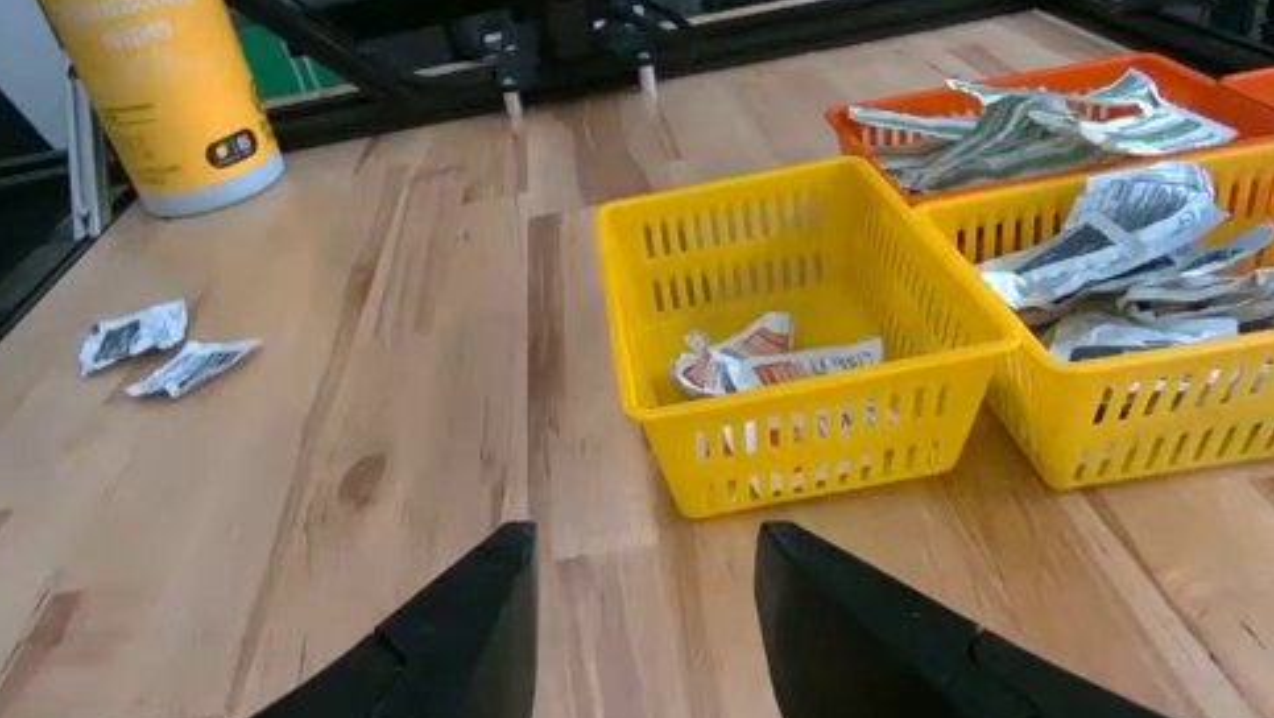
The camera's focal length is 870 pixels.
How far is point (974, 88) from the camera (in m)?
0.390
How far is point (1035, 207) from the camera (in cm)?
31.3
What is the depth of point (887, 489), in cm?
28.1
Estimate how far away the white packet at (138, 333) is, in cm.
44.7
